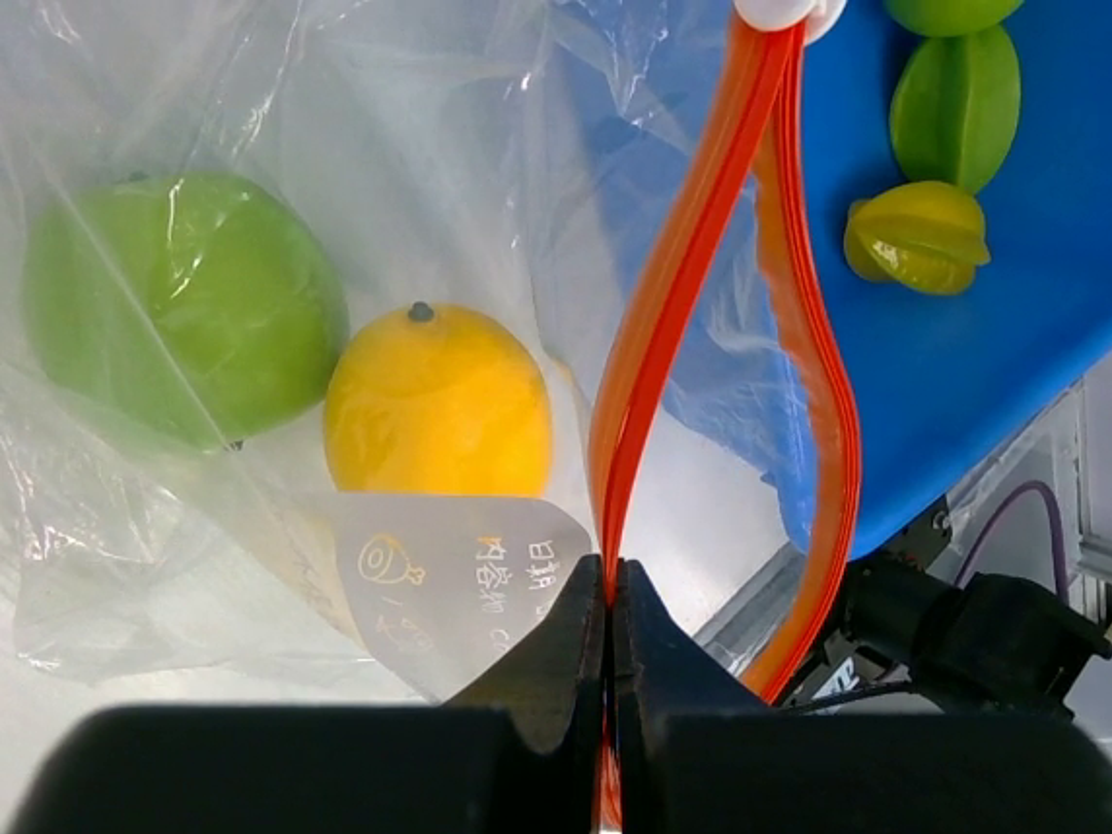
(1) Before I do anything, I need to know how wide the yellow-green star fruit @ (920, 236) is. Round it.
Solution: ~6 cm
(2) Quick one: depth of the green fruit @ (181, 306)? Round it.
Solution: ~22 cm
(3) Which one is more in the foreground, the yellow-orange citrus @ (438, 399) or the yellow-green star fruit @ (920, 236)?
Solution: the yellow-orange citrus
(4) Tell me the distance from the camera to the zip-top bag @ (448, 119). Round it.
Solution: ~29 cm
